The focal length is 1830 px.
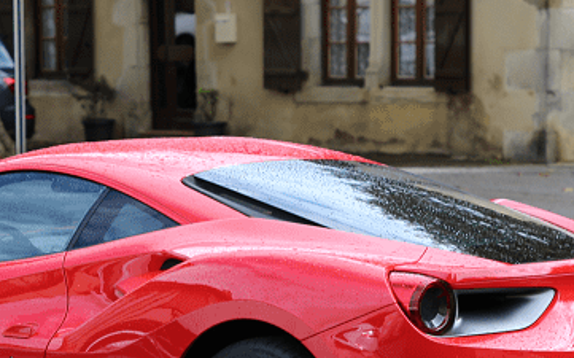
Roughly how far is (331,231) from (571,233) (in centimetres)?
82

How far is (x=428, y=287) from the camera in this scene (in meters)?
4.64

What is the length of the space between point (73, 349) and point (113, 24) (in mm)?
20665

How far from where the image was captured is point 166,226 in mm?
5294

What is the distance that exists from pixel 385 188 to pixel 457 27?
16.9m

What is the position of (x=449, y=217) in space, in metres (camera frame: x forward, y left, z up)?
(5.36, -0.47, -0.11)

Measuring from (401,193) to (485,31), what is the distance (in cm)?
1689

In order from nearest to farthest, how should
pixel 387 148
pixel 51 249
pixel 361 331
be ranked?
pixel 361 331
pixel 51 249
pixel 387 148

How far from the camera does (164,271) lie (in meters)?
5.15

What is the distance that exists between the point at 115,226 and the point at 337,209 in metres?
0.67

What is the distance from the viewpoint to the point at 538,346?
4.69 m

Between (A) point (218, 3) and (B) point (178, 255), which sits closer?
(B) point (178, 255)

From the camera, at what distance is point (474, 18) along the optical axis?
22324 millimetres

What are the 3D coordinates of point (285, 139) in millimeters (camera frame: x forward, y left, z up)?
(23846, 22, 514)

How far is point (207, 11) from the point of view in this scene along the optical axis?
24.7 metres

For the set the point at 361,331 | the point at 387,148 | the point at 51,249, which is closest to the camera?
the point at 361,331

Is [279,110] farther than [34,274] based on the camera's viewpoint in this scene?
Yes

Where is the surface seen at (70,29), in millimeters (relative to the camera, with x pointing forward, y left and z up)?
(25942, 3058, 2113)

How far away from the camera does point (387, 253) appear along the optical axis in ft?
16.0

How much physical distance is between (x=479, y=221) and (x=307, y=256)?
71 cm

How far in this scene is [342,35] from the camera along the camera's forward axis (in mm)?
23620

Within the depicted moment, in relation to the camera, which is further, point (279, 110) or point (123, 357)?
point (279, 110)
